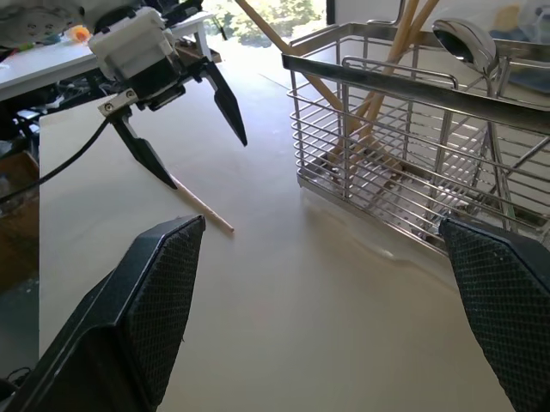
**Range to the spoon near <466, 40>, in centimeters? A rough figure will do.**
20 centimeters.

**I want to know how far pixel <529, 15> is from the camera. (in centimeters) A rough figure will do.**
46 centimeters.

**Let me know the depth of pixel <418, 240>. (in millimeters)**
264 millimeters.

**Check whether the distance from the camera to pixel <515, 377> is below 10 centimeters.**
Yep.

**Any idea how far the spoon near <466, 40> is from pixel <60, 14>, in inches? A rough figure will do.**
11 inches.

